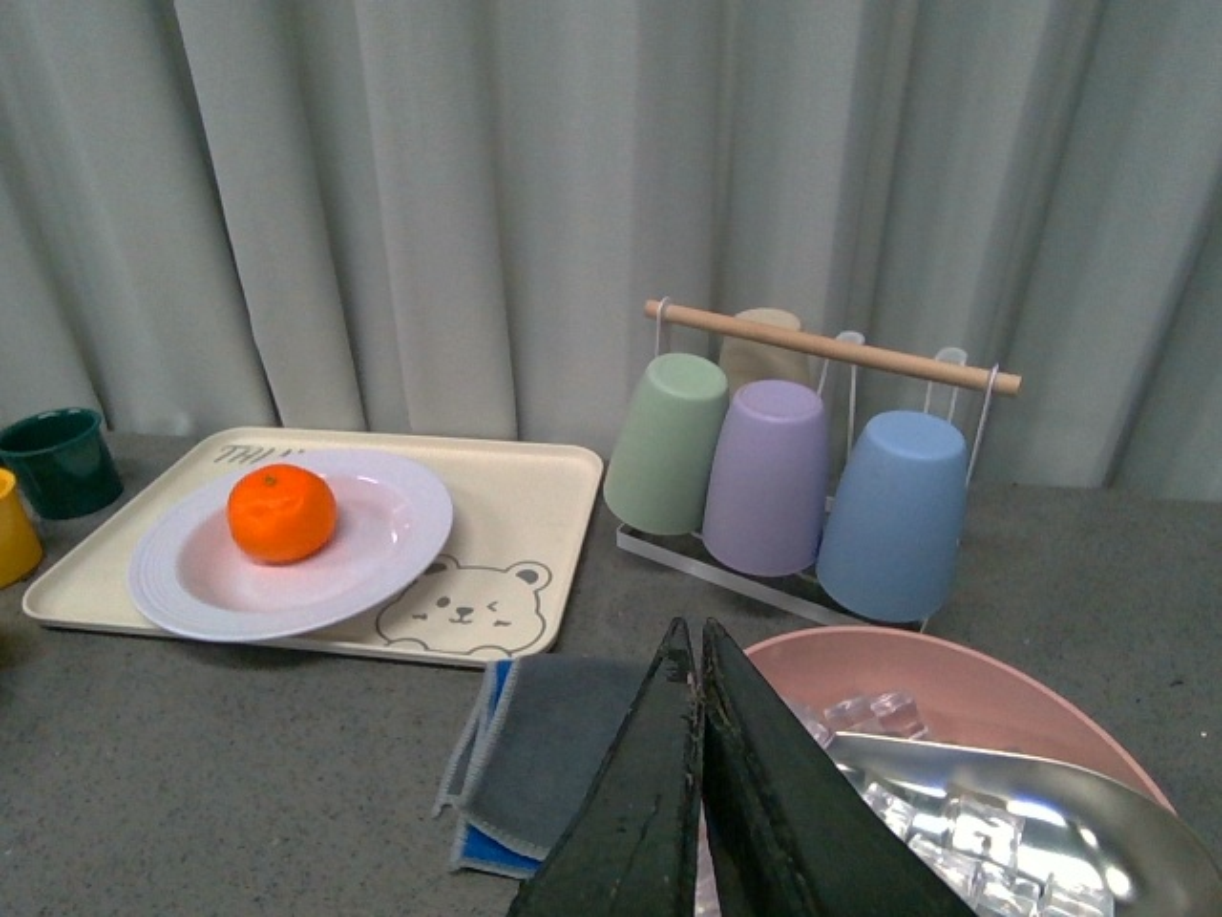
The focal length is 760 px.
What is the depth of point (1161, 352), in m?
0.627
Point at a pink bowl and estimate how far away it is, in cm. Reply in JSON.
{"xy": [978, 702], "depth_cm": 35.4}
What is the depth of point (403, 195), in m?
0.578
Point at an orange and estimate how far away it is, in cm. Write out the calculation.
Pixel: (281, 511)
Edge pixels: (282, 465), (282, 562)
Size in pixels = 562 - 465 = 97 px
True size: about 7.2 cm
Depth = focal length * true size / size in pixels = 760 * 7.2 / 97 = 56.4 cm
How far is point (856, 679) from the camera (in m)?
0.372
